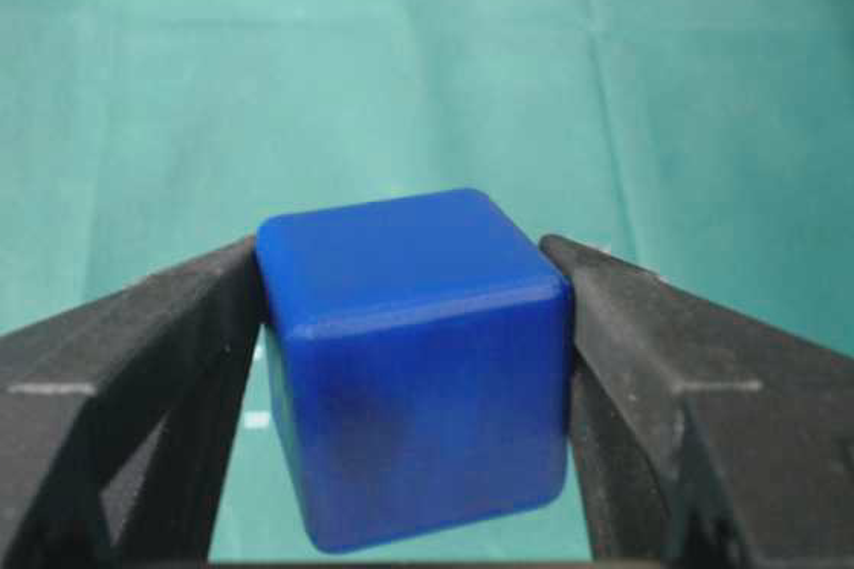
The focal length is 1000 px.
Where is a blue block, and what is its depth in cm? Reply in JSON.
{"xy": [423, 315], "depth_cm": 12.5}
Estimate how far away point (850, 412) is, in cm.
8.2
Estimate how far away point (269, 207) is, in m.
0.43
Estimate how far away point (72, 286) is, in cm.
40.4
